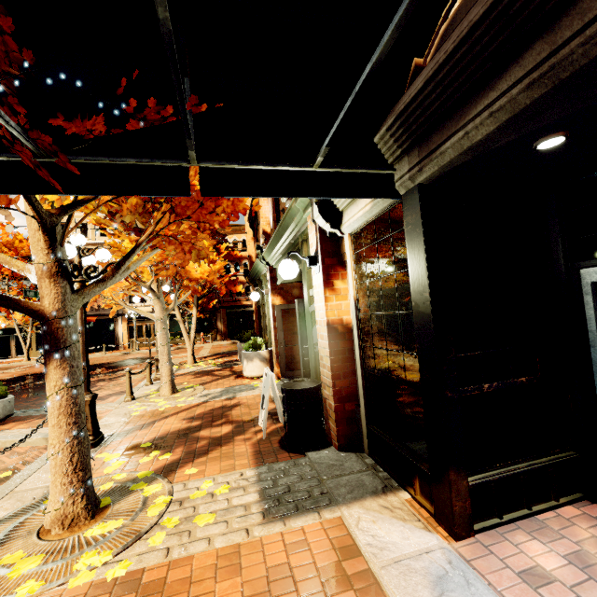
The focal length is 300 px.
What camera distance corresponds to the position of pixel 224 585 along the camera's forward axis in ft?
7.35

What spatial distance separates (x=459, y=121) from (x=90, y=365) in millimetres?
22294

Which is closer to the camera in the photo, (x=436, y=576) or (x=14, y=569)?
(x=436, y=576)

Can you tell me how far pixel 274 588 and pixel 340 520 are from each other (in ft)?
2.81

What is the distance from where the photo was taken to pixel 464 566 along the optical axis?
7.22 ft

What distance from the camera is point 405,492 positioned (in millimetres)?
3119

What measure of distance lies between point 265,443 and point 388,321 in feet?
9.42

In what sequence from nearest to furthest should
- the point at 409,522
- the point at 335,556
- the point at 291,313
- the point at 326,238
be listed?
1. the point at 335,556
2. the point at 409,522
3. the point at 326,238
4. the point at 291,313

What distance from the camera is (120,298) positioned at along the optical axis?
8.91 metres

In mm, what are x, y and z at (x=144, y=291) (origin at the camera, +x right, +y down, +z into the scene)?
(-5588, -253, 10805)

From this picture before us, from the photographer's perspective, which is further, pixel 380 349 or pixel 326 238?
pixel 326 238

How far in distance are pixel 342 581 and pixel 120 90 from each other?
394 centimetres

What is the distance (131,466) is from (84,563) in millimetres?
1895

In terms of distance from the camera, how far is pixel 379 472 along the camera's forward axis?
3547 millimetres

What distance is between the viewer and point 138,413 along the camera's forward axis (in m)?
6.74

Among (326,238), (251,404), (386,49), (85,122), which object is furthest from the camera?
(251,404)

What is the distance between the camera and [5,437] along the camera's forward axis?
19.4 feet

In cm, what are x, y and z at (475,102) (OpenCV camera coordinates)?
(113, -125, 191)

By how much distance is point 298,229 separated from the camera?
18.6 feet

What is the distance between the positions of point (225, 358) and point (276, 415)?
9.91 metres

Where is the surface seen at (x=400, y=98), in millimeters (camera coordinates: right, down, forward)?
(886, -1735, 2588)

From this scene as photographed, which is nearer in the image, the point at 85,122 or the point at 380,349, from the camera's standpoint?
the point at 85,122

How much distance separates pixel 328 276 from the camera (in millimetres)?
4297
